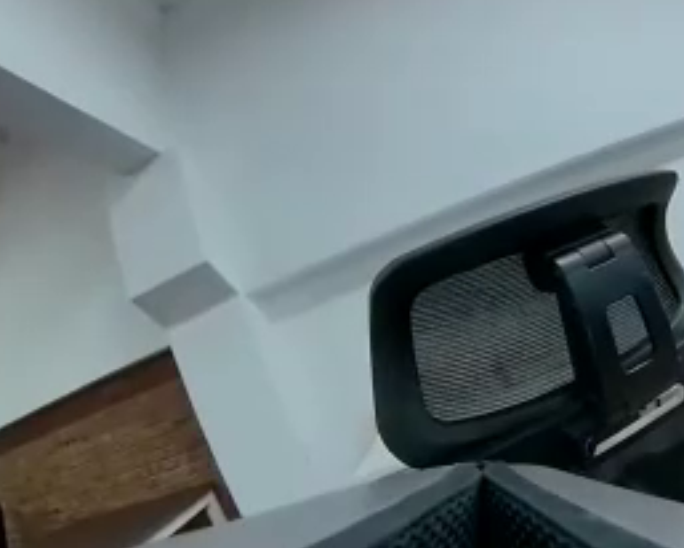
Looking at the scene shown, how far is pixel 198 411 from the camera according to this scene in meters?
1.80

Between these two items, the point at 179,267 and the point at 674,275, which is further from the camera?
the point at 179,267

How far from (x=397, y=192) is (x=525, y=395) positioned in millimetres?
1418

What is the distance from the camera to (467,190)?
1.54 meters

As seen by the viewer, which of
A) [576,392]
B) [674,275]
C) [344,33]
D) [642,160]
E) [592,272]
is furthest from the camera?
[344,33]

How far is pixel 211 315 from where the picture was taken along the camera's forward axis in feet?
5.90

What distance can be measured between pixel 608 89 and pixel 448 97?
72.7 cm

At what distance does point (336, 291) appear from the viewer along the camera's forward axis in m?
1.83

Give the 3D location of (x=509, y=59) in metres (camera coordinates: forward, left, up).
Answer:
(1.524, -0.686, 0.960)

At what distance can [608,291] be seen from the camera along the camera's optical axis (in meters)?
0.20

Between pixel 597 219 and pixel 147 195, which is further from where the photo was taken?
pixel 147 195

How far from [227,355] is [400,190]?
100.7 centimetres

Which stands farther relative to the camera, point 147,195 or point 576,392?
point 147,195

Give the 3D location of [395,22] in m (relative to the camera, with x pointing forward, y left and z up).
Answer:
(1.683, -0.185, 1.165)

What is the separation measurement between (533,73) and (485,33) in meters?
0.30

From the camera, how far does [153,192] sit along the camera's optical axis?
1.73 metres

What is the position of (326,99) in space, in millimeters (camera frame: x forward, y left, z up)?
(1741, 98, 767)

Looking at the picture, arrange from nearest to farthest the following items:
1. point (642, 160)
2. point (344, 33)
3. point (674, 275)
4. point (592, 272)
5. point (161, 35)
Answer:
point (592, 272)
point (674, 275)
point (642, 160)
point (344, 33)
point (161, 35)

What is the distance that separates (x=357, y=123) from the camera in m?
1.69

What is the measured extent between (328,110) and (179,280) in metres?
0.94

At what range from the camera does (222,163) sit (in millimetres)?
1858

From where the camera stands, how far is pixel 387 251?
1.79 meters

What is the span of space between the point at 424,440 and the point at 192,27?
2380mm
